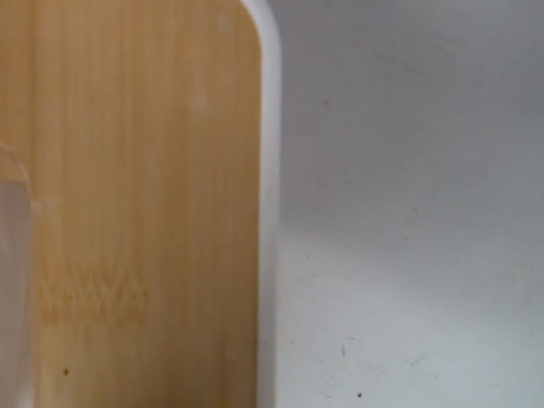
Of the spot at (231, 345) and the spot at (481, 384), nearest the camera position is the spot at (231, 345).
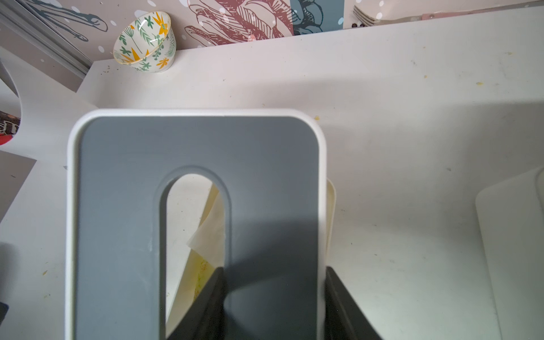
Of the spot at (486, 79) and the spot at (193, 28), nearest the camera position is the spot at (486, 79).
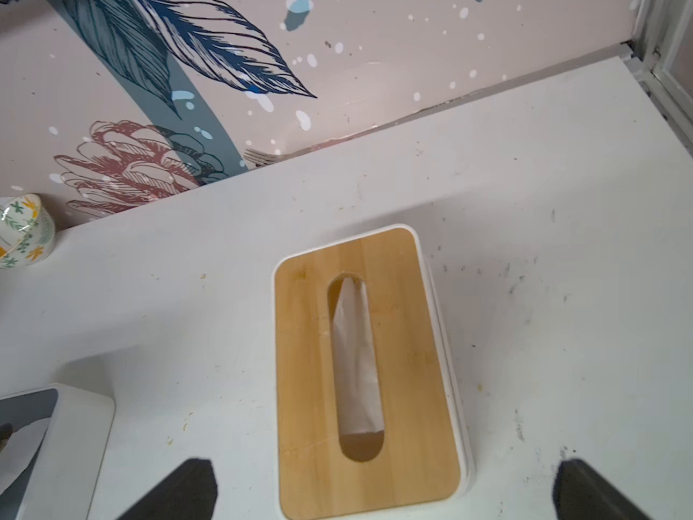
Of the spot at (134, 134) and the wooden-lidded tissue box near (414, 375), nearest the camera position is the wooden-lidded tissue box near (414, 375).
